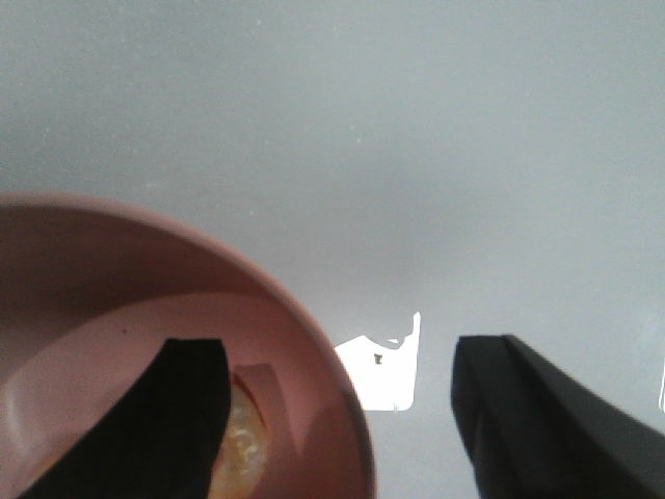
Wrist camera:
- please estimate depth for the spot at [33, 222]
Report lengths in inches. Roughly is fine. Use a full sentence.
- The spot at [33, 222] sits 4 inches from the camera.
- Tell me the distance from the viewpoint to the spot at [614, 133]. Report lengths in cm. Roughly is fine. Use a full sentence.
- Seen from the camera, the spot at [614, 133] lies at a depth of 17 centimeters.
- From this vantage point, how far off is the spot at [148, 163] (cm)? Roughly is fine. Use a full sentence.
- The spot at [148, 163] has a depth from the camera of 15 centimeters.
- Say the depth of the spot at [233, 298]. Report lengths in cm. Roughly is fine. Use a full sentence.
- The spot at [233, 298] has a depth from the camera of 15 centimeters.
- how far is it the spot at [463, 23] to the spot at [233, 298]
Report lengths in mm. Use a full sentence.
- The Euclidean distance from the spot at [463, 23] to the spot at [233, 298] measures 111 millimeters.
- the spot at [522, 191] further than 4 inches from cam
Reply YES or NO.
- YES
